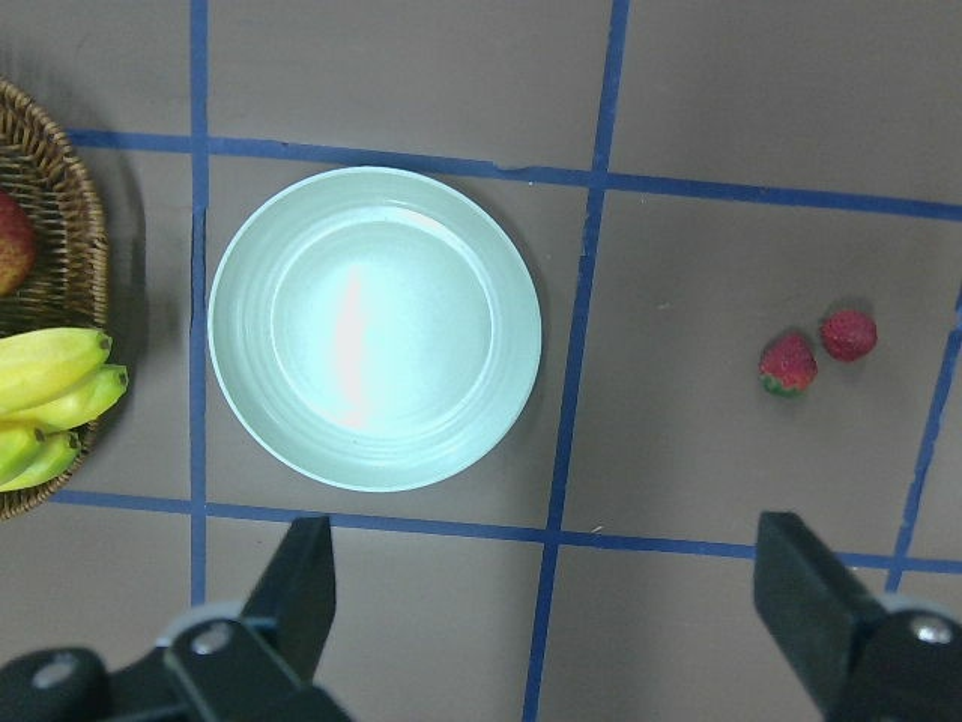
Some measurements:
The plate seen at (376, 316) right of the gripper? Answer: no
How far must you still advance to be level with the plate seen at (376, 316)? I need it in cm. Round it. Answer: 28 centimeters more.
